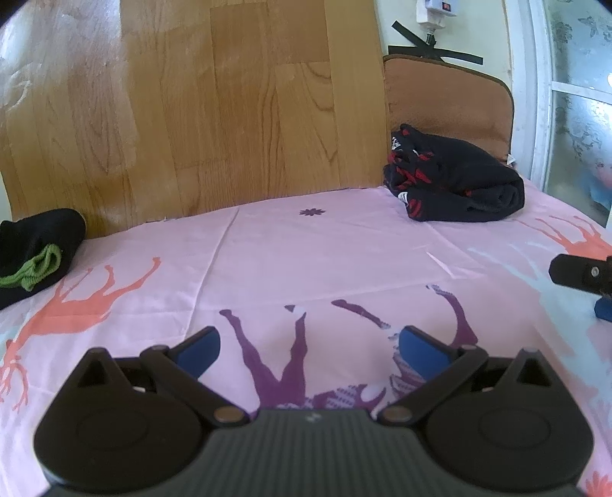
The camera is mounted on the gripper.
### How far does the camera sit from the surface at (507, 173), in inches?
11.5

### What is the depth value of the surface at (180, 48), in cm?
30.3

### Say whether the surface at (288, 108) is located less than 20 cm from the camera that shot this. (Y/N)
N

